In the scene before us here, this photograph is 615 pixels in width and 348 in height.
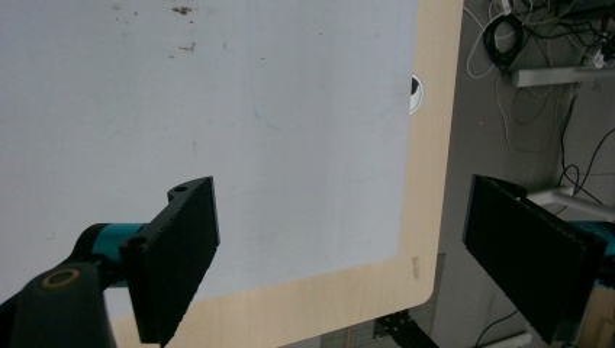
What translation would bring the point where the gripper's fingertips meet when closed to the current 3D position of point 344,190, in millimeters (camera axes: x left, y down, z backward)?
(-38, 15, -286)

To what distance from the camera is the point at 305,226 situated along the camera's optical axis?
0.391 meters

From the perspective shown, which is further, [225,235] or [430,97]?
[430,97]

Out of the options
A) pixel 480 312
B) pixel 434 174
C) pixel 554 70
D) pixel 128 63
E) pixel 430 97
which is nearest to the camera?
pixel 128 63

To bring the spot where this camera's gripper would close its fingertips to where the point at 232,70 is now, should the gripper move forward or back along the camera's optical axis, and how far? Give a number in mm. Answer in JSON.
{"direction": "forward", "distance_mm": 206}

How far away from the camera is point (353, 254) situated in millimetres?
428

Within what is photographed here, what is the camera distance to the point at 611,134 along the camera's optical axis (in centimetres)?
163.2

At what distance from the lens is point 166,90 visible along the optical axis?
0.302m

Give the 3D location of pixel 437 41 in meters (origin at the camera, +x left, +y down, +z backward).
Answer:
(-0.170, -0.173, -0.410)

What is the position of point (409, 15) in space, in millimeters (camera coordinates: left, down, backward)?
(-122, -188, -371)

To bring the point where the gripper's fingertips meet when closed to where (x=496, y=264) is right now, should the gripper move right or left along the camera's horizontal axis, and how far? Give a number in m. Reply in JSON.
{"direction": "right", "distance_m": 0.045}

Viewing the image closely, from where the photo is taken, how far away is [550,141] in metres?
1.480

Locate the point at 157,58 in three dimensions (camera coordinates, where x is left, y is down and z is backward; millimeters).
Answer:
(140, -107, -293)

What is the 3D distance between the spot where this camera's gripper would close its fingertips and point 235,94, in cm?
24.4

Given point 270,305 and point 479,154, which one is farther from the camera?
point 479,154

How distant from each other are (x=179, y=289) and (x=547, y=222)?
8.8 cm

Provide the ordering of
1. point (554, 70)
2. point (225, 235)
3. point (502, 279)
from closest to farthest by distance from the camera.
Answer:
point (502, 279) < point (225, 235) < point (554, 70)

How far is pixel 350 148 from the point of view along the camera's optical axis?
38.7 cm

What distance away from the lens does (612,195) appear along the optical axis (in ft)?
5.781

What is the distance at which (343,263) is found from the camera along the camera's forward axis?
426 millimetres

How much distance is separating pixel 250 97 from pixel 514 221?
0.946 feet

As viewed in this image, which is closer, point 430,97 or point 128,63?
point 128,63

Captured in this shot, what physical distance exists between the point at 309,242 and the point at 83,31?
1.034ft

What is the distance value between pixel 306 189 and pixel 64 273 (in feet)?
1.061

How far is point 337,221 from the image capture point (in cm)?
40.6

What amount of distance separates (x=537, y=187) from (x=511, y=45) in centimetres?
71.8

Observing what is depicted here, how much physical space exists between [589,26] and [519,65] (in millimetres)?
412
